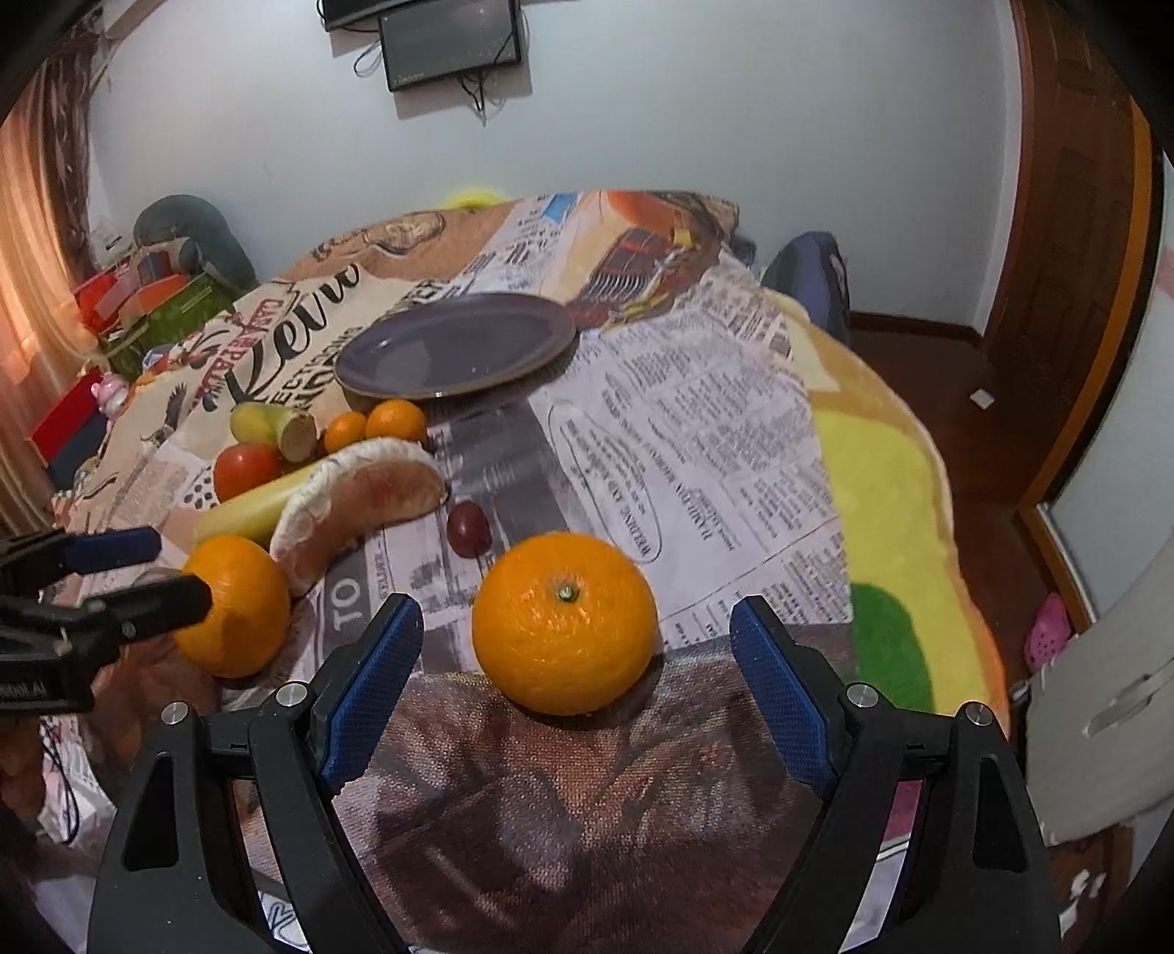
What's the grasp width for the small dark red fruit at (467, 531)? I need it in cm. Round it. 2cm
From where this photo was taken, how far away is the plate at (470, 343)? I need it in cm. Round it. 36cm
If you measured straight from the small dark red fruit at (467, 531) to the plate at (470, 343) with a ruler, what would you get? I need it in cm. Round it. 21cm
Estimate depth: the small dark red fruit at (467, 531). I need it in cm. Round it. 21cm
